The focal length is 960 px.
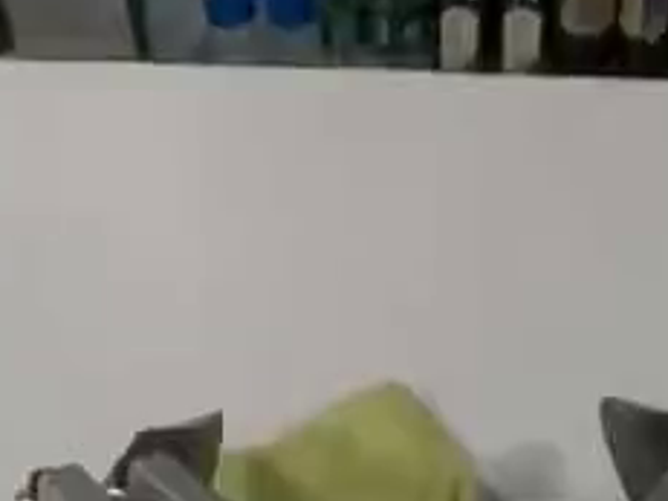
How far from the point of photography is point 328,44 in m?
1.190

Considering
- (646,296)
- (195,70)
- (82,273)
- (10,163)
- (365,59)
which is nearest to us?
(646,296)

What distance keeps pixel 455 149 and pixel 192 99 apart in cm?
11.1

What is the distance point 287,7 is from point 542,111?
857 millimetres

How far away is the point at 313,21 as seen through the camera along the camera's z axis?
1173mm

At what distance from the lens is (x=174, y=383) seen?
0.856ft

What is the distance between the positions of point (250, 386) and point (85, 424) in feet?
0.141

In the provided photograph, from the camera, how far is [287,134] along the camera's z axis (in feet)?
1.169

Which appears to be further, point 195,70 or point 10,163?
point 195,70

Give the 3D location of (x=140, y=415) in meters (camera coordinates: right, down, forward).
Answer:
(-0.050, 0.043, 0.253)

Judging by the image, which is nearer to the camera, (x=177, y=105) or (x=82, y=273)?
(x=82, y=273)

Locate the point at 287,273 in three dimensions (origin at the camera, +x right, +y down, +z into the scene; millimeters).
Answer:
(-14, 7, 294)

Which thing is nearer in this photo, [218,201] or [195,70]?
[218,201]

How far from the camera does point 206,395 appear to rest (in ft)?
0.843

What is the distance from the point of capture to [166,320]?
0.282 metres

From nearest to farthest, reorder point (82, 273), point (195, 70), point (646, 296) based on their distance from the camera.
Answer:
1. point (646, 296)
2. point (82, 273)
3. point (195, 70)

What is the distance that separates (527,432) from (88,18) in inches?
73.51

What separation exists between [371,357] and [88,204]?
0.125 meters

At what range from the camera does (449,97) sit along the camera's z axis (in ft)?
1.208

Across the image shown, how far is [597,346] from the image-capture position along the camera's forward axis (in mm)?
257

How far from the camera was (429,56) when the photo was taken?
118.3cm

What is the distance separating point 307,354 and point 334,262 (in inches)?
1.57

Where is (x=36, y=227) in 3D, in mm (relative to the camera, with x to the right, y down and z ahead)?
(-98, -8, 323)
